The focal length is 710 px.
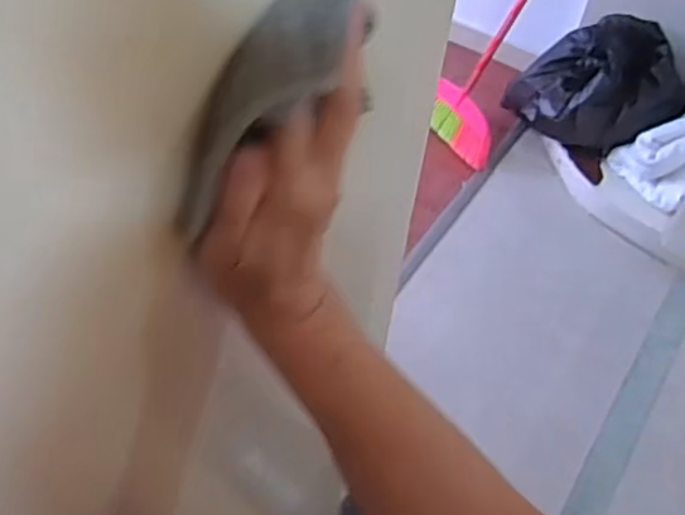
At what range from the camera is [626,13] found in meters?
1.89

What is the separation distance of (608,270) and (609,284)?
35mm

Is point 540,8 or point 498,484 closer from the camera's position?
point 498,484

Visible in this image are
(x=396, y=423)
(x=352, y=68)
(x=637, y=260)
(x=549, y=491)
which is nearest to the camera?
(x=352, y=68)

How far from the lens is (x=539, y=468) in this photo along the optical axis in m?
1.55

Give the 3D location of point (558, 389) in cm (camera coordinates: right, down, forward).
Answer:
(43.4, 25.6, 161.5)

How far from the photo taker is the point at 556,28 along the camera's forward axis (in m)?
2.08

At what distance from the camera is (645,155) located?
1.81m

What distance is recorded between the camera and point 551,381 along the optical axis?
1.62 meters

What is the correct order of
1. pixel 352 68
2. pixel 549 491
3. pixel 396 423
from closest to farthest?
pixel 352 68, pixel 396 423, pixel 549 491

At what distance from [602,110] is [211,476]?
128.3cm

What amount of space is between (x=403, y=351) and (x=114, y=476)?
4.262 ft

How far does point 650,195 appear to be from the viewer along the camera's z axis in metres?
1.85

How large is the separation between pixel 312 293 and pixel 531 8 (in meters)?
2.02

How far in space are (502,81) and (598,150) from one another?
397 mm

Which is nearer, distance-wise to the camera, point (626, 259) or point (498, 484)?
point (498, 484)

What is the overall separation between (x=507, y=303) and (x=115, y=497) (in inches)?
58.72

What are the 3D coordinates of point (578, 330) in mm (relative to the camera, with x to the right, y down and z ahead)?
(538, 152, 1806)

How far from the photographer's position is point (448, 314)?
5.910 ft

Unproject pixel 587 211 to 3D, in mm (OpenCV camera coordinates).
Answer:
(617, -134, 1937)

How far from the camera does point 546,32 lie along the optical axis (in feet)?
6.96

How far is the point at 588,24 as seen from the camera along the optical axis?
199.6 cm

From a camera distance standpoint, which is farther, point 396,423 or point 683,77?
point 683,77
